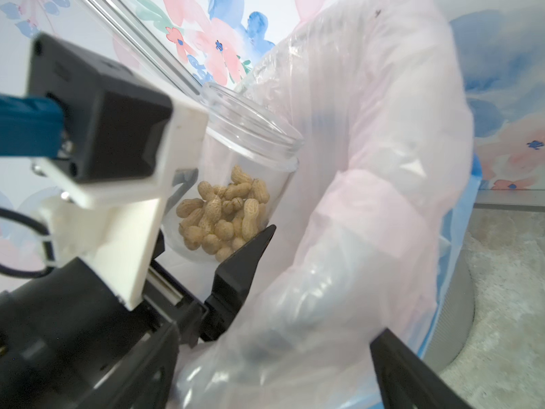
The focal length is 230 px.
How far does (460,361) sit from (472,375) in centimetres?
1.3

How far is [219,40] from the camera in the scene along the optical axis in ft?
1.177

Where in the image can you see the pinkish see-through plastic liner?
(371,177)

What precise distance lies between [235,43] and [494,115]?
34.1cm

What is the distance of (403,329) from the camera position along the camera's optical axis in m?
0.089

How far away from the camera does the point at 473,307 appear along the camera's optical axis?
251 millimetres

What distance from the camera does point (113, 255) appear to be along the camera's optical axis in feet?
0.343

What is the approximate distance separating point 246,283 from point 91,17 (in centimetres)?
52.0

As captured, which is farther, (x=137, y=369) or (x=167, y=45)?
(x=167, y=45)

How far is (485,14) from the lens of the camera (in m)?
0.187

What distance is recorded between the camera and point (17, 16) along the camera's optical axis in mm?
344

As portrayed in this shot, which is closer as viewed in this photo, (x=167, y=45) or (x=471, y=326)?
(x=471, y=326)

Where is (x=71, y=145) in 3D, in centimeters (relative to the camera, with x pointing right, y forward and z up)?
(-6.0, 6.9, 1.7)

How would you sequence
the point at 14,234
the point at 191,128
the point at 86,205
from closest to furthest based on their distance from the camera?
the point at 86,205 < the point at 191,128 < the point at 14,234

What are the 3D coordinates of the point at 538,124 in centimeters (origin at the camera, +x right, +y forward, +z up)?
(26.9, 22.6, 7.5)

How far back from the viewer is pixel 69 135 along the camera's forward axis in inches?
2.71

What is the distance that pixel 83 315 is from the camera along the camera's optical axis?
100mm

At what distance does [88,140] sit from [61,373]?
9.0 cm
